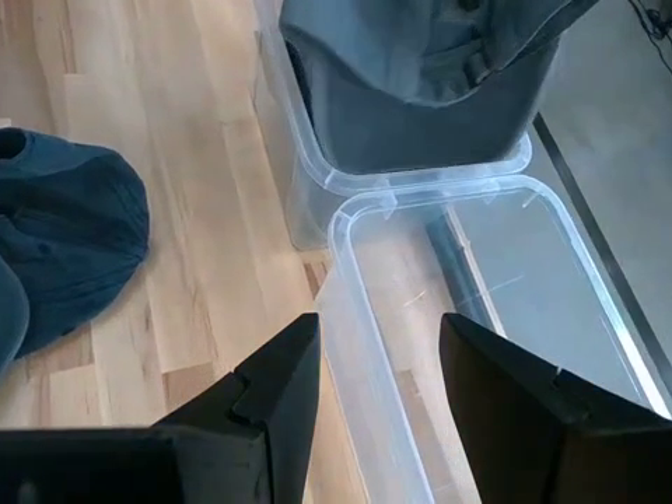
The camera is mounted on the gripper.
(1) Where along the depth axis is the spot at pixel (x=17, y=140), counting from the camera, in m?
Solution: 0.28 m.
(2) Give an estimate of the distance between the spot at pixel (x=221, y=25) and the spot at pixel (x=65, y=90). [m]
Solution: 0.19 m.
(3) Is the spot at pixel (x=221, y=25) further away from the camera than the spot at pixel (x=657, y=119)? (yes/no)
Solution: No.
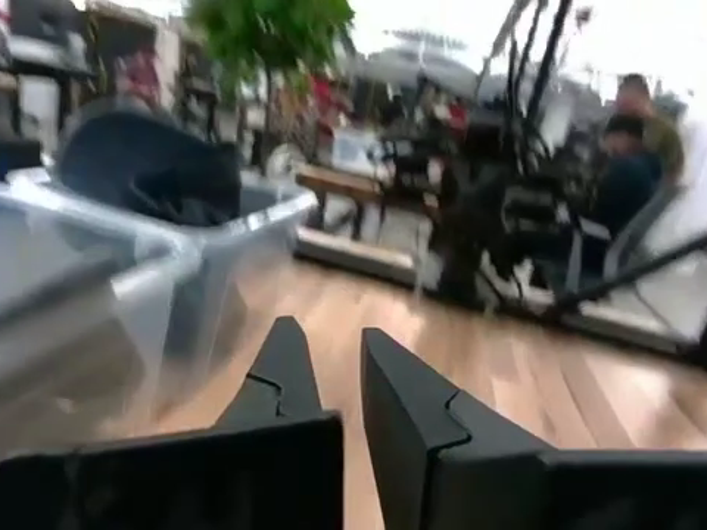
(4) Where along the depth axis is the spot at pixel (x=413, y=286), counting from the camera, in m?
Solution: 0.79 m.
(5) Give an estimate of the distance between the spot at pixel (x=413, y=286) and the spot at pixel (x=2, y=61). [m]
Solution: 4.23 m.
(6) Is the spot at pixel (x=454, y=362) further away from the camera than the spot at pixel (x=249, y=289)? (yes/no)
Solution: Yes.
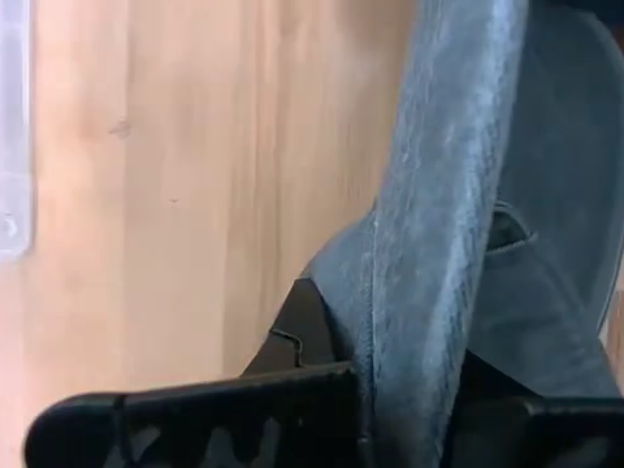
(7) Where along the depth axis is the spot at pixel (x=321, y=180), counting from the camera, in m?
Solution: 0.19 m.
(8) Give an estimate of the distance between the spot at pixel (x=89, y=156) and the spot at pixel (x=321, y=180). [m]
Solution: 0.10 m.
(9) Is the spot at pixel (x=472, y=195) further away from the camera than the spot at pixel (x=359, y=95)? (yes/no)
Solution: No.
